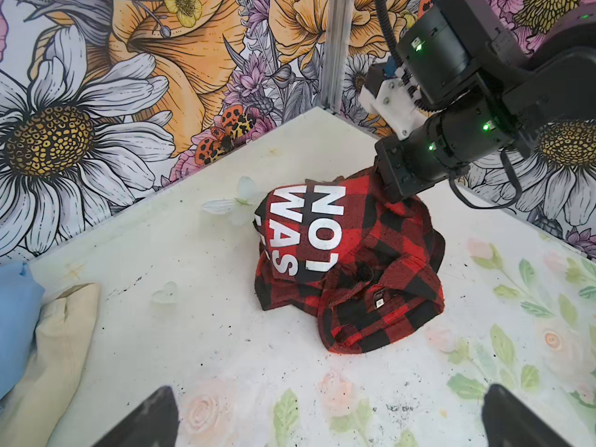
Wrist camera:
Would you say pixel (314,76) lies more than 20 in from where the camera is? Write 1 for yes and 0 for no. 1
Tell me how far it is between pixel (288,52) and the cloth at pixel (359,268). Answer in inches. 19.0
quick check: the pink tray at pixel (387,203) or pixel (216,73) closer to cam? not in frame
